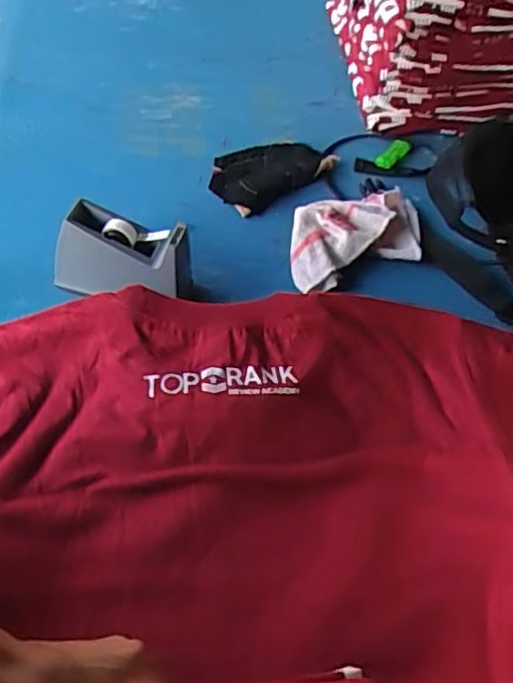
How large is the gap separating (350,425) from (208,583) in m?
0.174

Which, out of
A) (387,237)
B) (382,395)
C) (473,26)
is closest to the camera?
(382,395)

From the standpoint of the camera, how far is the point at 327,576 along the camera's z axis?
45.2 cm

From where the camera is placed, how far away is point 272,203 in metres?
0.763

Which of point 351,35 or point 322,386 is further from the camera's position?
point 351,35

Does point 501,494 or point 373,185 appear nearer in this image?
point 501,494

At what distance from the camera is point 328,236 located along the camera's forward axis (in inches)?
27.81

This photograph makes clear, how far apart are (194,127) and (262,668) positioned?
27.33 inches

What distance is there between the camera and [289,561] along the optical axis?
0.455m

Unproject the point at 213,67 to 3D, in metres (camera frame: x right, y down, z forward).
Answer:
(-0.069, -0.436, 0.984)

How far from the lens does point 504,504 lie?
1.574 feet

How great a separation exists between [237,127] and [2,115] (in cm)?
39.2

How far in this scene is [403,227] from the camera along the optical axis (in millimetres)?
739

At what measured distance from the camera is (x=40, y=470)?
47.6 centimetres

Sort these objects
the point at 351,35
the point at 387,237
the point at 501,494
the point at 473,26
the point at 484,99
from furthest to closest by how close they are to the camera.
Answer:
the point at 351,35 > the point at 484,99 > the point at 473,26 > the point at 387,237 > the point at 501,494

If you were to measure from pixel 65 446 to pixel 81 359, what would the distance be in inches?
3.10

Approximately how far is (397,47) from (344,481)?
60.6 cm

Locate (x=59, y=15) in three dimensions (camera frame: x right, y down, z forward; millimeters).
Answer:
(-356, -590, 1117)

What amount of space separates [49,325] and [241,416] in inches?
7.51

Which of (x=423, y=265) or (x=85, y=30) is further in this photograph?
(x=85, y=30)

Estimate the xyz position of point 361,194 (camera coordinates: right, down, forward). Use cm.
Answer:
(13.5, -19.0, 79.5)

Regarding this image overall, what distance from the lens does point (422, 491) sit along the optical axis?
49.2cm

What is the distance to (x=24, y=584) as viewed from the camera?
416mm
